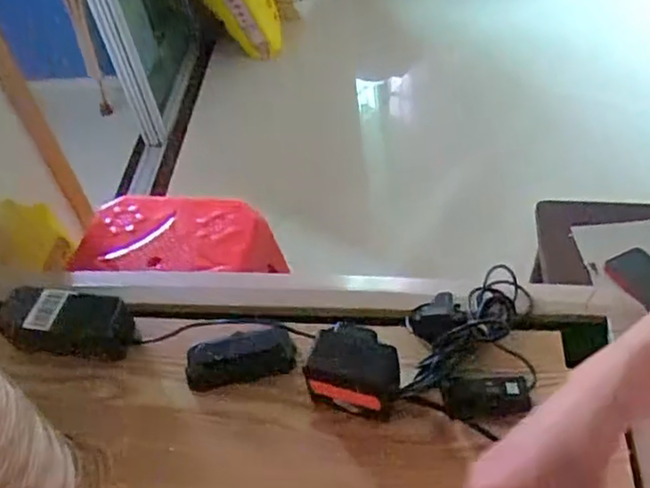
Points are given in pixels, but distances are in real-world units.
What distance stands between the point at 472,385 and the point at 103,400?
0.367m

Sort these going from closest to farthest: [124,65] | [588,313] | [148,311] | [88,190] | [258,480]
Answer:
[258,480] → [588,313] → [148,311] → [124,65] → [88,190]

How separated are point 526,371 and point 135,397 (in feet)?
1.267

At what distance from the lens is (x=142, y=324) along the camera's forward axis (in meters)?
0.700

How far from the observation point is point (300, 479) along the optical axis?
60.8cm

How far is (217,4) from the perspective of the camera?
2324 millimetres

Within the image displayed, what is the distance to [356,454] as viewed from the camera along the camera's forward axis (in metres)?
0.613

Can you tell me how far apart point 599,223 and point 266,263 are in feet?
1.928

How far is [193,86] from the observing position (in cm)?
227.1

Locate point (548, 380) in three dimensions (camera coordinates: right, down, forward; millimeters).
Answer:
(205, 125, 608)

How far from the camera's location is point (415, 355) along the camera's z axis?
2.178 feet

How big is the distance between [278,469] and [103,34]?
6.006 feet

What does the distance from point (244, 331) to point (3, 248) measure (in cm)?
88.4

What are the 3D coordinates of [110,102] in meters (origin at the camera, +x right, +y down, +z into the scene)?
(-0.757, -0.499, 2.342)

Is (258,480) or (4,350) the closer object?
(258,480)

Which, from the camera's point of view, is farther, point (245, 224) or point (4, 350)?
point (245, 224)

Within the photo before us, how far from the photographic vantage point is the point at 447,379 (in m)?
0.604

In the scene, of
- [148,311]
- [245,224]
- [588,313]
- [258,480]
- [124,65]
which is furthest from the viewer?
[124,65]

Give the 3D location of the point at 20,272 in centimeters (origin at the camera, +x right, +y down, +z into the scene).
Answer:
(-63.8, 6.1, 139.1)

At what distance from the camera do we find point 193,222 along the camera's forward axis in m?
1.065

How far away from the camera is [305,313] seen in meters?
0.732

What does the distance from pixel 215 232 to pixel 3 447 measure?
59.6 centimetres

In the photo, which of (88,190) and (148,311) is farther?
(88,190)
